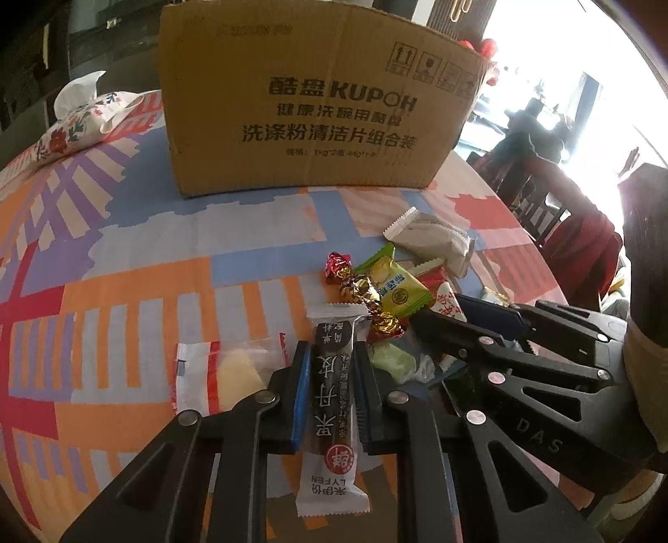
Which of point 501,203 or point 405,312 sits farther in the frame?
point 501,203

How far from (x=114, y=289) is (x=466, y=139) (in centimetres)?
291.9

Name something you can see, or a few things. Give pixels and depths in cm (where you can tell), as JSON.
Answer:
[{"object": "dark brown snack bar", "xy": [334, 393], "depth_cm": 10.3}, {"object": "floral tissue pack", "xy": [84, 121]}, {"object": "tablecloth", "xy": [125, 259], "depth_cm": 13.4}]

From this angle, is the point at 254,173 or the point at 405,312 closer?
the point at 405,312

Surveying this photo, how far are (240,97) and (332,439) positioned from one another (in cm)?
18.4

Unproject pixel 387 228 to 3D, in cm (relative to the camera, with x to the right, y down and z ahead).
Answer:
(4.2, -4.1, 18.5)

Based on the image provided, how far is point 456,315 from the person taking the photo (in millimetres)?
136

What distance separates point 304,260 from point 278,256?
1.6cm

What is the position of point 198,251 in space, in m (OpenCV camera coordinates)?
(-0.085, -0.021, 0.149)

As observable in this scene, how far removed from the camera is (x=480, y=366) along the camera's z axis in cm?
8.8

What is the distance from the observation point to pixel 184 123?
11.6 centimetres

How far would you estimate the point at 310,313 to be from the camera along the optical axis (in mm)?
138

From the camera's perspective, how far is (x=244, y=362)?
0.114 metres

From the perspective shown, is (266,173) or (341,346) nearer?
(341,346)

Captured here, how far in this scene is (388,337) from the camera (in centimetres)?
13.0

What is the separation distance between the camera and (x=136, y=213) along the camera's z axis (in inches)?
6.14

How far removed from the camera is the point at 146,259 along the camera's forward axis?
13.8 centimetres
